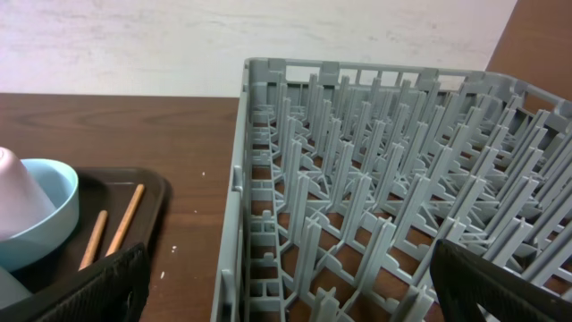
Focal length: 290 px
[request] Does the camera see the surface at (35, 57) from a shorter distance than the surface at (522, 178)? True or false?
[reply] False.
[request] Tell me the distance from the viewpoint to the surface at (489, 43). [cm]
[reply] 59.0 cm.
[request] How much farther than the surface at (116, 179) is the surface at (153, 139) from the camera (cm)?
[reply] 9.0 cm.
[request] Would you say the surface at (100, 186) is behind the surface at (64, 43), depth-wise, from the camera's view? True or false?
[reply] False.
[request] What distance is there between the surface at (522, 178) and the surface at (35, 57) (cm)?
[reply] 73.0 cm.
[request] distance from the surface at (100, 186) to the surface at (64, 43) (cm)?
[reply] 32.8 cm.
